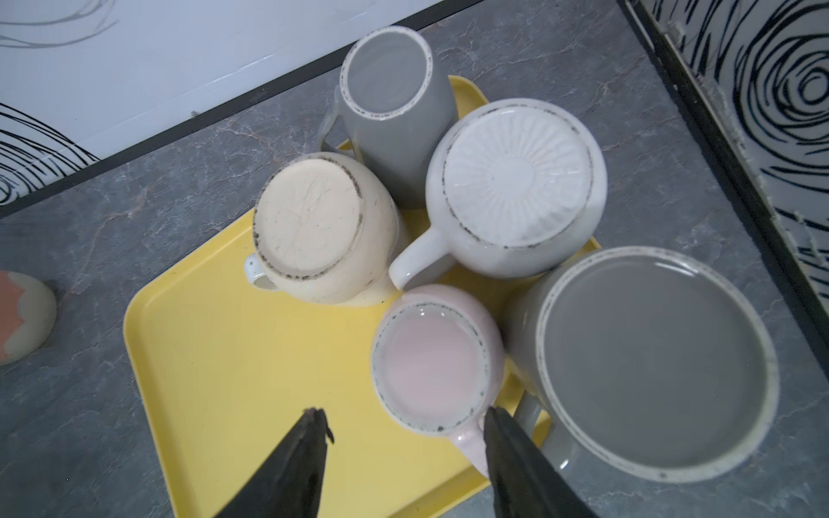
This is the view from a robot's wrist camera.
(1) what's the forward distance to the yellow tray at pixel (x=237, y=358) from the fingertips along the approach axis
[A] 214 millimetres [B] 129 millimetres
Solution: B
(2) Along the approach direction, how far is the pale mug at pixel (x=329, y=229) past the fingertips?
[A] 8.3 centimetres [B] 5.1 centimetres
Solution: A
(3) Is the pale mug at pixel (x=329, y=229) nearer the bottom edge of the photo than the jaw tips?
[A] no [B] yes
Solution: A
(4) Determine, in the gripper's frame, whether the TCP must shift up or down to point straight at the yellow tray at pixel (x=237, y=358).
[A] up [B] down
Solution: B
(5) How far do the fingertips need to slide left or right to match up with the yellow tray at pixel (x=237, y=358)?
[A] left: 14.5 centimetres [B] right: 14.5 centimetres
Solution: A
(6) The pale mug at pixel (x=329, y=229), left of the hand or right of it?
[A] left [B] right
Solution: A
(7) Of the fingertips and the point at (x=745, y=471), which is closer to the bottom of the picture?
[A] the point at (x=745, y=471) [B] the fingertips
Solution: A
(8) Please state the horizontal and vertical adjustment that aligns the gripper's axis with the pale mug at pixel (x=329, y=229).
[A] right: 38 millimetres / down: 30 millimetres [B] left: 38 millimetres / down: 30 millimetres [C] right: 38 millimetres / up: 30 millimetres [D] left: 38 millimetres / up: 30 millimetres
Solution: D
